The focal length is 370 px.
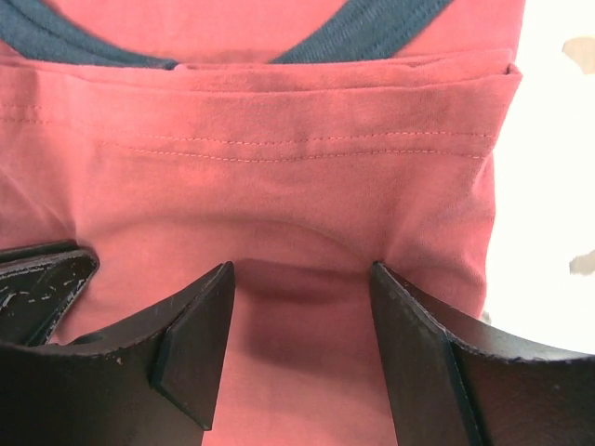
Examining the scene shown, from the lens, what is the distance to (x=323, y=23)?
13.1 centimetres

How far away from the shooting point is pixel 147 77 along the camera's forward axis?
5.61 inches

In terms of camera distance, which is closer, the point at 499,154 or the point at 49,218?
the point at 499,154

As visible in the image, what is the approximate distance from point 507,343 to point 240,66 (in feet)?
0.413

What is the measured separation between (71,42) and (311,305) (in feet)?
0.501

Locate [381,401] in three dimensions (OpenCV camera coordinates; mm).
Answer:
(32, 73, 153)

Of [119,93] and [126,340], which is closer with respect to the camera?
[126,340]

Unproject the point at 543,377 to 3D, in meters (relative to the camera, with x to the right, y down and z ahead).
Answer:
(0.030, 0.019, 0.046)

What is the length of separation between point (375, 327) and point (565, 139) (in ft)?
0.312

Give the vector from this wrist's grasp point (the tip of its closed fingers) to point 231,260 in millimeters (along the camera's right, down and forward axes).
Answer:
(-30, -4, 7)

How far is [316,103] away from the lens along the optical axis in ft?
0.428

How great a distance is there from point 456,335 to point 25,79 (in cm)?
19.5

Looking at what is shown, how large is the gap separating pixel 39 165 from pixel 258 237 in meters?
0.109

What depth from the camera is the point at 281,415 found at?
0.165 meters

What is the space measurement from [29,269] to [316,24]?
0.150m

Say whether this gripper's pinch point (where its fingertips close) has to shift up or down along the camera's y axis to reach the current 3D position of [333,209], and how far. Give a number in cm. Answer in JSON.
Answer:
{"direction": "up", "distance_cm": 2.5}

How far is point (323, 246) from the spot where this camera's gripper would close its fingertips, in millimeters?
15

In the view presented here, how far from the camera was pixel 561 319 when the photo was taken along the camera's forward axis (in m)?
0.140

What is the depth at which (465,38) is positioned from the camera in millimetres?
121

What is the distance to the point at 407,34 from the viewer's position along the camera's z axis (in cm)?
12.4

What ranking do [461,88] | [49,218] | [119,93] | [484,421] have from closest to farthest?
[484,421], [461,88], [119,93], [49,218]

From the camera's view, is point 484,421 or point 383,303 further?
point 383,303

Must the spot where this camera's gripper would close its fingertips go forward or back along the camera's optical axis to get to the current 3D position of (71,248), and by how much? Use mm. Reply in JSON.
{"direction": "forward", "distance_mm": 26}

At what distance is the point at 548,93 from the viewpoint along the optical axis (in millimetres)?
122

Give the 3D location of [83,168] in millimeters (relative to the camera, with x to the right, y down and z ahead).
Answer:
(-98, -27, 160)

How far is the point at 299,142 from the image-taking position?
134mm

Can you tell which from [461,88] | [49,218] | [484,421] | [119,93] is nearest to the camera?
[484,421]
